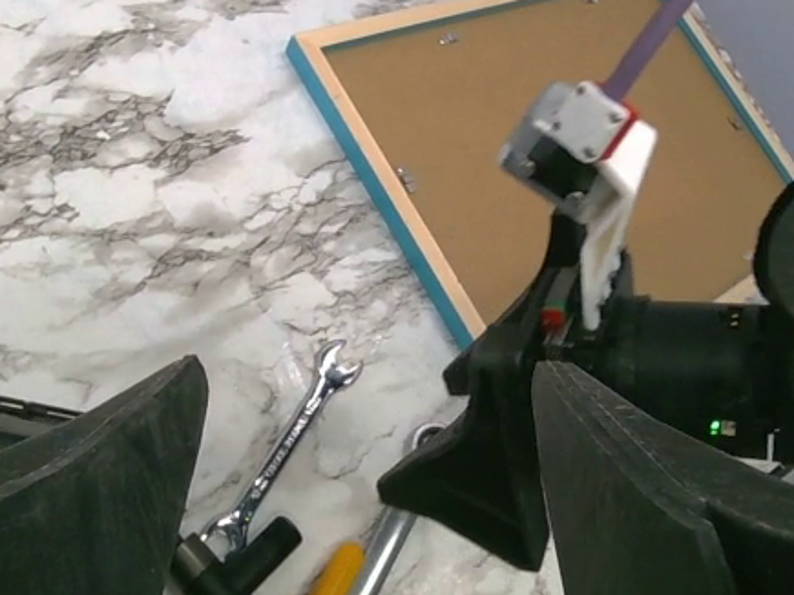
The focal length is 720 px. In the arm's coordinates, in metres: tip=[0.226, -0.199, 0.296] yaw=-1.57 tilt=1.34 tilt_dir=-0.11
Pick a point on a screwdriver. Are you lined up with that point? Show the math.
Screwdriver: pixel (340, 574)
Spot straight below the gripper: (182, 530)
Gap right in the image ≈ 0.085 m
Gap up in the image ≈ -0.021 m
Image right, in the arm's axes = (cos(yaw), sin(yaw)) = (cos(-1.57), sin(-1.57)) = (0.001, -1.000)
Image up, in the arm's axes = (-sin(yaw), cos(yaw)) = (1.000, 0.001)
Move = gap right × image right + gap up × image up = 0.085 × (0.001, -1.000) + (-0.021) × (1.000, 0.001) = (-0.021, -0.085) m
New position = tip + move = (0.226, -0.199) + (-0.021, -0.085) = (0.205, -0.284) m
Length of the move = √((-0.021)² + (-0.085)²) = 0.088 m
Lined up (within 0.02 m)? 0.088 ≥ 0.02, so no
